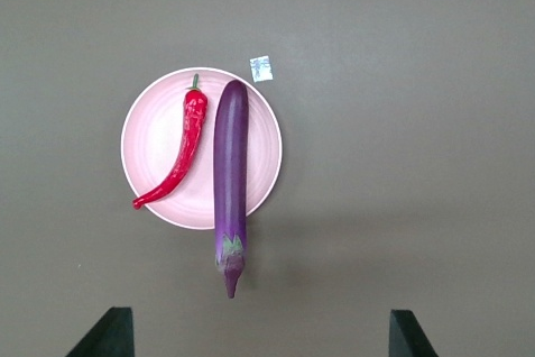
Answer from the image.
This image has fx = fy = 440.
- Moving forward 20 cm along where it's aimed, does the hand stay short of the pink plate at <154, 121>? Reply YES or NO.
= YES
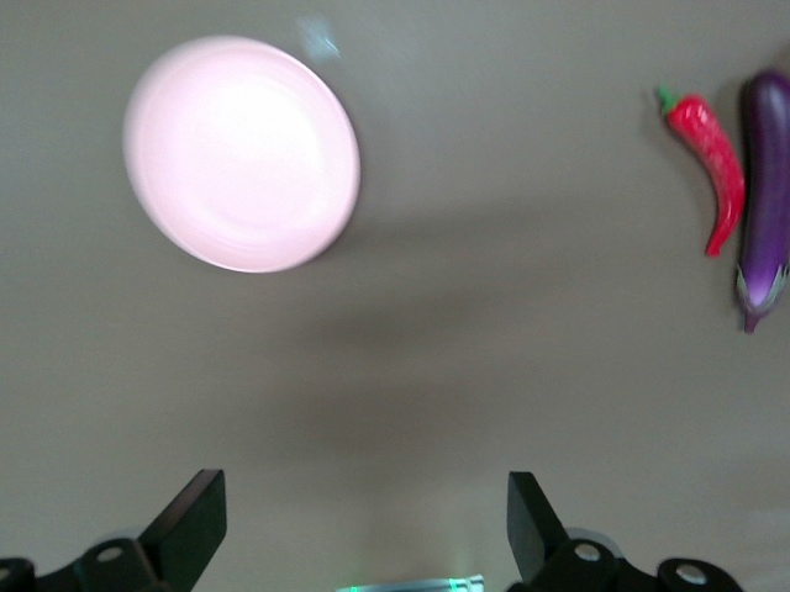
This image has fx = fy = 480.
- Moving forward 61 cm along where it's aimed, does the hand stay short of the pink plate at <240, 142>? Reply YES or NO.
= NO
